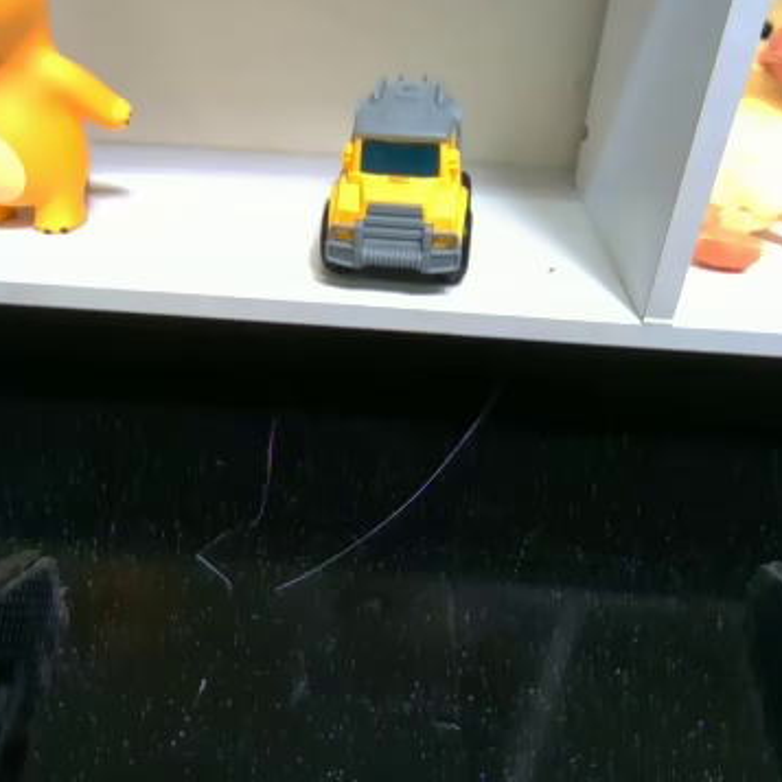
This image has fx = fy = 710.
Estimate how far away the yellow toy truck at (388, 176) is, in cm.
29.5
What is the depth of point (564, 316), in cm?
29.7
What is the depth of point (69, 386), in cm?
39.8
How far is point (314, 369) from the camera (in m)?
0.421
